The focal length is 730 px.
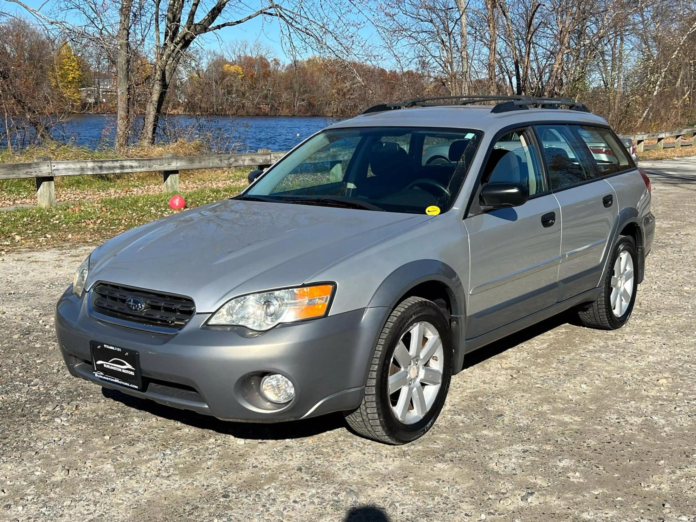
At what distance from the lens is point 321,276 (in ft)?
11.1

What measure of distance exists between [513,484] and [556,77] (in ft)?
67.1

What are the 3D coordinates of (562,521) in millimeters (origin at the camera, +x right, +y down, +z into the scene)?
(909, 1102, 3092)

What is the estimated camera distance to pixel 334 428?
158 inches

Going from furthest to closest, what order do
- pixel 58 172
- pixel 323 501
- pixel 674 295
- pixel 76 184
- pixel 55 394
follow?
pixel 76 184 > pixel 58 172 > pixel 674 295 > pixel 55 394 > pixel 323 501

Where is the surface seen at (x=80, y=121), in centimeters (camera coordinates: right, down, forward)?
(-742, -386, 2022)

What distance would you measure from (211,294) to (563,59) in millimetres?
21058

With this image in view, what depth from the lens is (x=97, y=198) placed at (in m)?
13.8

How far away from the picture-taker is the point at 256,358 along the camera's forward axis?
321 cm

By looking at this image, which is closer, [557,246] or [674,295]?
[557,246]

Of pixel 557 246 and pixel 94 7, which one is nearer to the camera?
pixel 557 246

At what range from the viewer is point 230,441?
3.87 meters

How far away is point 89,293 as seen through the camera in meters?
3.78

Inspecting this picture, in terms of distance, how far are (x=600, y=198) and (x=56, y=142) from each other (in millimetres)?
15438

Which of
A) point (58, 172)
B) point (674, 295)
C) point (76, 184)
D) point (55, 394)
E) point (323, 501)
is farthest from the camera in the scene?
point (76, 184)

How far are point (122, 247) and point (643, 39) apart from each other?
31.5m

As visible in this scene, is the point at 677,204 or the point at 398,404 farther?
the point at 677,204

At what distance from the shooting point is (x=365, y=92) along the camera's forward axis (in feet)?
64.3

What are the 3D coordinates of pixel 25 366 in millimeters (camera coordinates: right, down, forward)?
(-2162, 710, 4887)

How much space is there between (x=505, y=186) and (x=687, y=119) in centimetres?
3356

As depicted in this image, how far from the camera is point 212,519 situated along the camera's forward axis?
10.1 feet

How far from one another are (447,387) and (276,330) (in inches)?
48.7

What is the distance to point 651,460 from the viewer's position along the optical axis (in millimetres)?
3639
